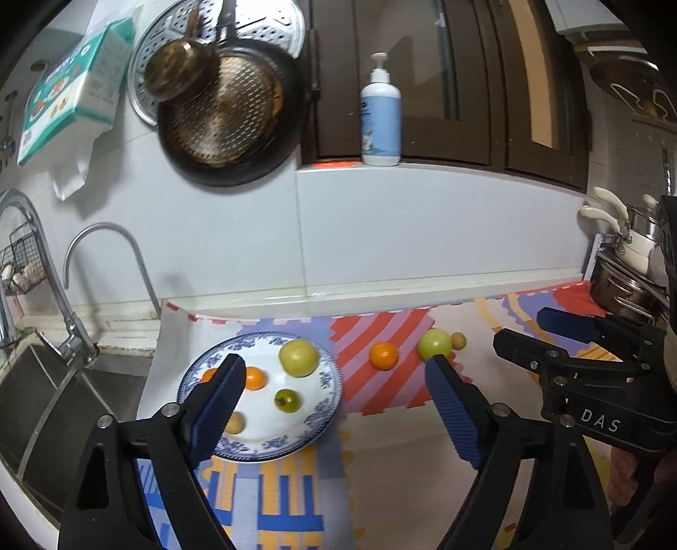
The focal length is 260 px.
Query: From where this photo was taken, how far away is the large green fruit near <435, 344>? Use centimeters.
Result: The large green fruit near <435, 344> sits about 32.5 centimeters away.
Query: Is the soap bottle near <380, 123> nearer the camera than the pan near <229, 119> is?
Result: no
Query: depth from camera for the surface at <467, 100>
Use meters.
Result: It's about 0.346 meters away.
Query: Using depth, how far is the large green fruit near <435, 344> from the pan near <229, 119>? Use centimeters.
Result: Somewhere around 39.6 centimeters.
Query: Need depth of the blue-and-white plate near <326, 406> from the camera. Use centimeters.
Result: The blue-and-white plate near <326, 406> sits about 27.6 centimeters away.
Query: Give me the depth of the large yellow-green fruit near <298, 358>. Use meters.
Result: The depth is 0.313 meters.
